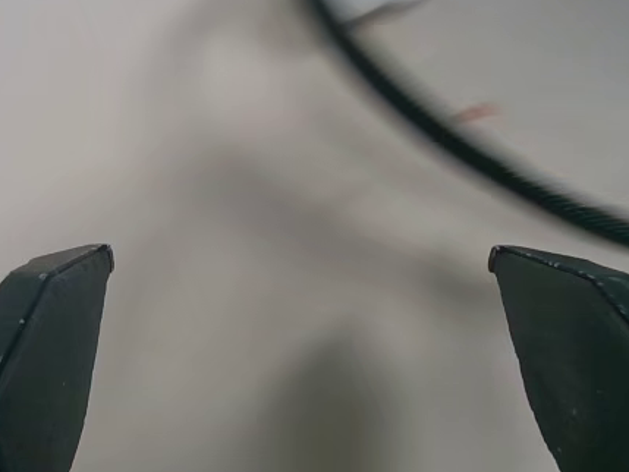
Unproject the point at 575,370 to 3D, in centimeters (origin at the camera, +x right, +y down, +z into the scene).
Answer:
(3.5, 1.8, 8.2)

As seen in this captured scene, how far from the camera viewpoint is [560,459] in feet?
0.280

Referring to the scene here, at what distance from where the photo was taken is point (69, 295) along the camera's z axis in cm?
7.8

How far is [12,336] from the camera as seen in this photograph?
64 mm

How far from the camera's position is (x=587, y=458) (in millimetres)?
79

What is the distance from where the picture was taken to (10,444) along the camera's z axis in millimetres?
61

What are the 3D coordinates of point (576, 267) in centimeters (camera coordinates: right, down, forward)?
(3.7, 0.4, 8.5)

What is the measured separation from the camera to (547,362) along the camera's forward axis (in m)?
0.089

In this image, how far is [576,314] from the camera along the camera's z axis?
8.2 cm

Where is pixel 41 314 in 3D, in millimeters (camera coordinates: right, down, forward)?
(-33, 10, 68)

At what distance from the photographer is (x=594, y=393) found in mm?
77

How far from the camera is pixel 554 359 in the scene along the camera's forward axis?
87 millimetres
